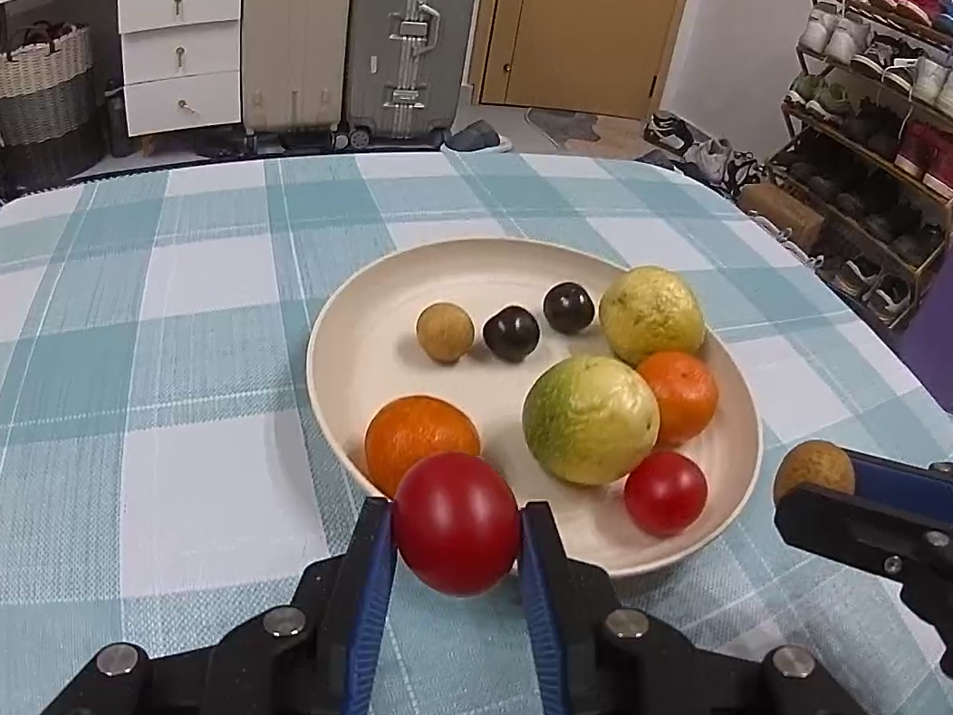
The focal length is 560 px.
Say which is nearer to the lens: the red tomato or the small brown fruit. The red tomato.
How much distance separates the camera from the shoe rack? Roughly is fine. Don't use digits. One hundred thirty-one centimetres.
How wide should I open the fingers to get around the small brown fruit? Roughly is fine. Don't use digits. Three centimetres.
I'd like to know the distance between the small brown fruit located at (445, 332) and the cream plate located at (345, 330). Roughly is fine. Don't use digits. Five centimetres.
